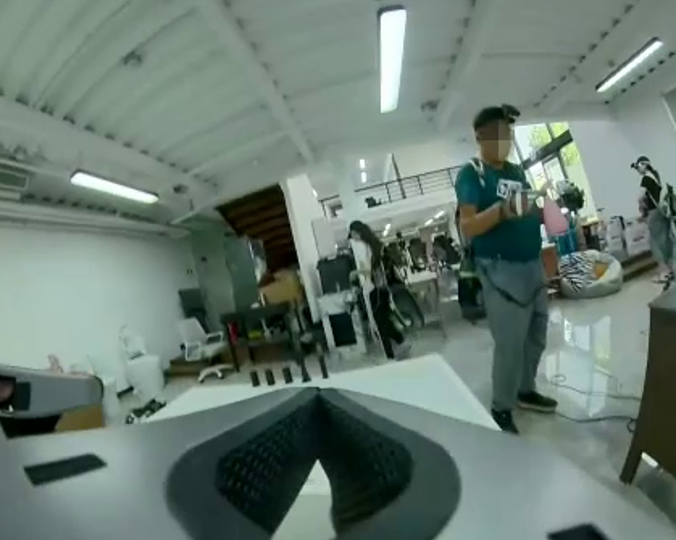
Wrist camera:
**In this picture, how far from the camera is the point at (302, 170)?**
around 139.3 inches

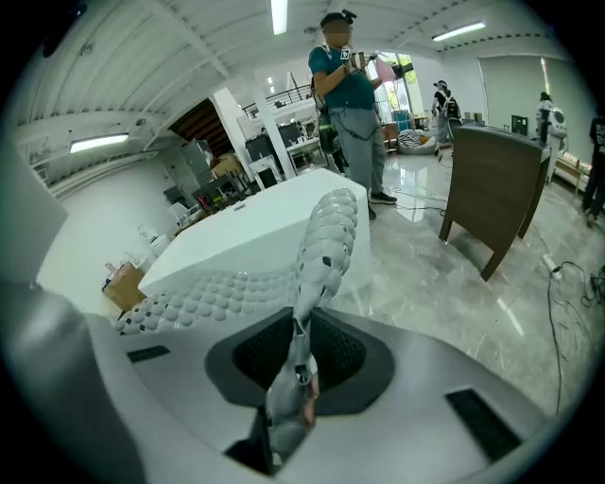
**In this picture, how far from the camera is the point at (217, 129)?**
around 127.3 inches

